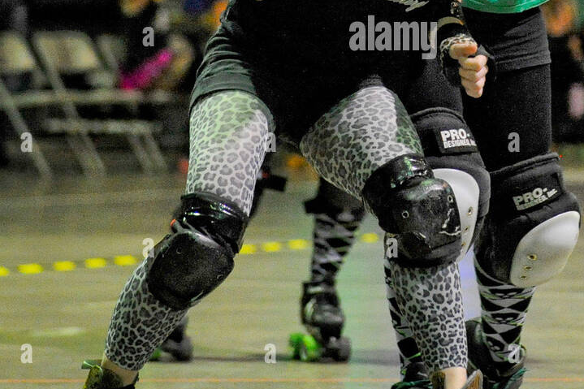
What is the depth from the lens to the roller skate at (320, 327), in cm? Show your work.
Edge pixels: (308, 283), (308, 361)
True size across the view ~ 21.1 cm
Size in the image = 361 - 283 = 78 px
Focal length ~ 1620 px
Depth = focal length * true size / size in the image = 1620 * 21.1 / 78 = 438.2 cm
